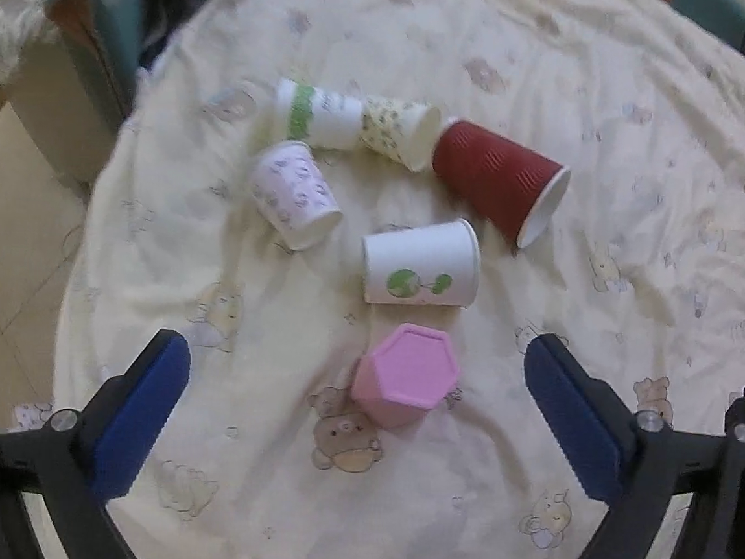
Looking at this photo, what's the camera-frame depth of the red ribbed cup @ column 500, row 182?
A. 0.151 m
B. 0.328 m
B
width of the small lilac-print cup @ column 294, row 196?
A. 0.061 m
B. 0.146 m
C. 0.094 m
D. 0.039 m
A
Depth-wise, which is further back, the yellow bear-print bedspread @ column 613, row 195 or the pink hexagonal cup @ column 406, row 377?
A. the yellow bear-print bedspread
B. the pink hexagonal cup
A
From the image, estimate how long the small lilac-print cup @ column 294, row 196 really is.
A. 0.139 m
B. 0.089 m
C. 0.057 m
B
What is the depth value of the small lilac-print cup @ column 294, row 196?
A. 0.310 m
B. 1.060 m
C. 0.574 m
A
